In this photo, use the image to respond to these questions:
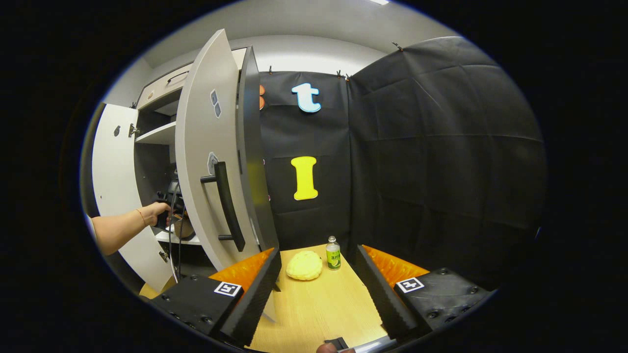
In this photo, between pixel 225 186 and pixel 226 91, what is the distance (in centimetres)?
26.5

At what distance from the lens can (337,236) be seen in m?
1.23

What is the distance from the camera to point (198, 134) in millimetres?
166

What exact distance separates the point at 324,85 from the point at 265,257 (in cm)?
133.2

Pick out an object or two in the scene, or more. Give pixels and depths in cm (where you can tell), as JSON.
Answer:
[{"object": "wooden table", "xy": [314, 309]}, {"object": "small green-labelled bottle", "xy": [333, 253], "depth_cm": 63.7}]

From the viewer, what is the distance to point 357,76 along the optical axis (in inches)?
36.74

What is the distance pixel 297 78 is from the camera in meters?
0.98

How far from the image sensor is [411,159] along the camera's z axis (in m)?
0.69

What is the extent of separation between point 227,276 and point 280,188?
0.97 metres

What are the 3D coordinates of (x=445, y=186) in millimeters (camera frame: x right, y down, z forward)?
(574, 29, 519)

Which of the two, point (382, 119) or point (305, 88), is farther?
point (305, 88)

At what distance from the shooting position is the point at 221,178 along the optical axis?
173 millimetres

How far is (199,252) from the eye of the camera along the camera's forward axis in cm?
58.3

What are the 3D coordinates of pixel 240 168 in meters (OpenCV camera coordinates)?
(-0.197, -0.036, 0.382)

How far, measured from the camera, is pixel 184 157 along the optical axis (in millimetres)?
135

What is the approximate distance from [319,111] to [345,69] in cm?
61.6

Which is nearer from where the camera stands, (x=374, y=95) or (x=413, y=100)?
(x=413, y=100)

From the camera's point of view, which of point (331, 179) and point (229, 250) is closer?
point (229, 250)
